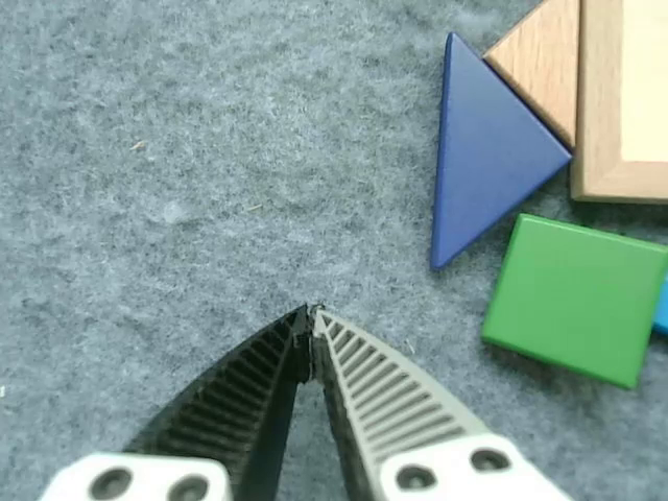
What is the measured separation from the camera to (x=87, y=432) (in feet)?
0.449

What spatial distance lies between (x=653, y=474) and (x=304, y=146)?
0.129m

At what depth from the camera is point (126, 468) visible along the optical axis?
0.073 meters

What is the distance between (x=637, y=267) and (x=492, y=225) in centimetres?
3.4

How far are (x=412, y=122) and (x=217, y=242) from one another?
2.61 inches

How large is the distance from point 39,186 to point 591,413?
0.171 m

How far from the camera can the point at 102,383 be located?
13.8cm

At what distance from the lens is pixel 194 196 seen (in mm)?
139

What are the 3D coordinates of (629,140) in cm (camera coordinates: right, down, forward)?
(7.6, -2.8, 12.2)

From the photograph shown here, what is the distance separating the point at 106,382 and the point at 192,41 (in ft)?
0.342

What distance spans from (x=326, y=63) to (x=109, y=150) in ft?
0.231

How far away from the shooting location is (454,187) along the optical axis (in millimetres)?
124

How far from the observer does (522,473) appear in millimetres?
71

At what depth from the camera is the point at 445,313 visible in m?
0.130

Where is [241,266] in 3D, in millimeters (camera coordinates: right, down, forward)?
(-27, 5, 136)

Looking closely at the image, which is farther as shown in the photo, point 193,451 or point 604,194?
point 604,194

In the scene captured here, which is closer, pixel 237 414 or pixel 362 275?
pixel 237 414

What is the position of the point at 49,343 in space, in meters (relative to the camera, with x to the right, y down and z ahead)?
(-0.084, 0.028, 0.140)

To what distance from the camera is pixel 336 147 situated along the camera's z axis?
136 millimetres

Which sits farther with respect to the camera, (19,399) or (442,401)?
(19,399)

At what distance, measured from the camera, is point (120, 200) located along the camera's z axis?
142 millimetres
